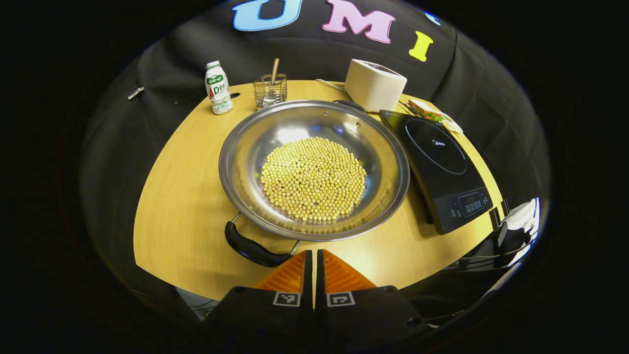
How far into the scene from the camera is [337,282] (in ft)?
0.278

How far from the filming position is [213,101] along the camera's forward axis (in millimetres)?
313

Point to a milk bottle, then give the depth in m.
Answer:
[217,88], 0.287 m

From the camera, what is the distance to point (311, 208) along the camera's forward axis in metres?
0.223

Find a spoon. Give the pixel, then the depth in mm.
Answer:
(271, 95), 348 mm

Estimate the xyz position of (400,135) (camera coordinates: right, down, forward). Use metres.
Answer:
(0.179, -0.110, 0.297)

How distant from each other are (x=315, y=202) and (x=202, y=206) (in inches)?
7.55

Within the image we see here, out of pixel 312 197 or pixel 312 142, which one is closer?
pixel 312 197

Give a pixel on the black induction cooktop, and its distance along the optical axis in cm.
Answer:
(438, 167), 25.2 cm

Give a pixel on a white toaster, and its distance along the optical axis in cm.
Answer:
(374, 83), 33.2 cm

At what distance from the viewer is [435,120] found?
1.434 feet

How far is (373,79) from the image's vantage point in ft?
1.068

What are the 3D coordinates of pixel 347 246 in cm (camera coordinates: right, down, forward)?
(4.3, 10.8, 20.8)

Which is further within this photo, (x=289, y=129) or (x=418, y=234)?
(x=289, y=129)

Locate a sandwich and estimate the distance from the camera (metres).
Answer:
(432, 114), 0.428 metres

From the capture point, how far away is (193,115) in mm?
356

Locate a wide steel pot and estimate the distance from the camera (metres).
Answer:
(384, 162), 0.245 metres

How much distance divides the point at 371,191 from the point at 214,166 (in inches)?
11.37

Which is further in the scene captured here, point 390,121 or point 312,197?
point 390,121

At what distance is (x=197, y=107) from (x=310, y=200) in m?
0.564

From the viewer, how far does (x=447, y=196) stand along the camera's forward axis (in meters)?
0.214

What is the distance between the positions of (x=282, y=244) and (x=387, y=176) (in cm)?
19.2

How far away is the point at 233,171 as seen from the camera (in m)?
0.195
